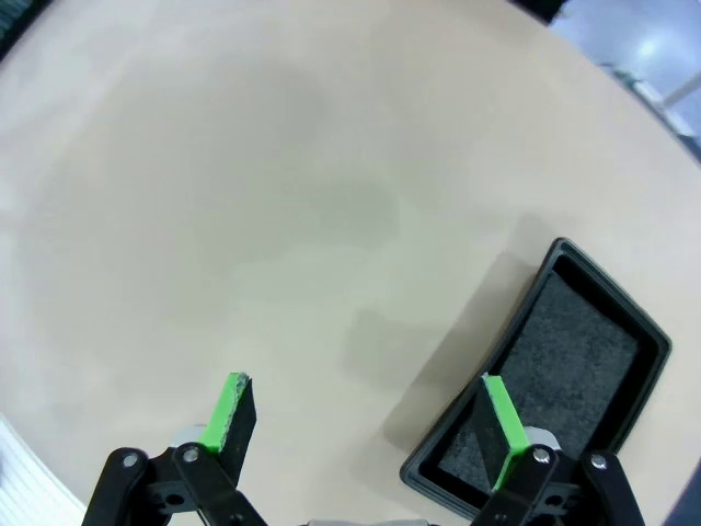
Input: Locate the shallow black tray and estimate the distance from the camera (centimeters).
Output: 570,351, 25.2 cm
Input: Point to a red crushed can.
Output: This photo doesn't show any red crushed can.
